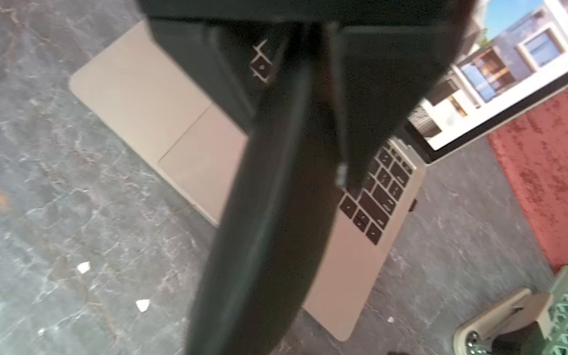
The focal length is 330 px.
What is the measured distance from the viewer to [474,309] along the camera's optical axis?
15.80 inches

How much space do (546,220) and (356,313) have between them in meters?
0.37

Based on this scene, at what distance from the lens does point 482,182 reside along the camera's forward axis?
17.99 inches

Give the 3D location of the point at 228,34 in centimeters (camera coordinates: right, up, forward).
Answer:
(-1.4, 3.2, 7.8)

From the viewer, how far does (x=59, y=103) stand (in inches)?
9.02

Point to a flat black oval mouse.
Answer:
(257, 256)

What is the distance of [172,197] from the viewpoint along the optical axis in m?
0.26

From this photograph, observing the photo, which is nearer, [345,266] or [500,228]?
[345,266]

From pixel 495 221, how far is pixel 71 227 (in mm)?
486

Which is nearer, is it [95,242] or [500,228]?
[95,242]

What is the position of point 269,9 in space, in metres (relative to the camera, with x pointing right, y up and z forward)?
(-0.003, 0.030, 0.063)

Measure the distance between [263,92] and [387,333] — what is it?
31.2 cm

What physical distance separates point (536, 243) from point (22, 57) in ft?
2.04

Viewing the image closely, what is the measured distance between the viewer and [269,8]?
6.3cm

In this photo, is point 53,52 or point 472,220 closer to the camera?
point 53,52

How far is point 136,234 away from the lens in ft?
0.78

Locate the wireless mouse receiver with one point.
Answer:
[412, 204]

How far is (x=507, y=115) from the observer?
34.4cm

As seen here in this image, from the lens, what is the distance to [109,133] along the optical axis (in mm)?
242
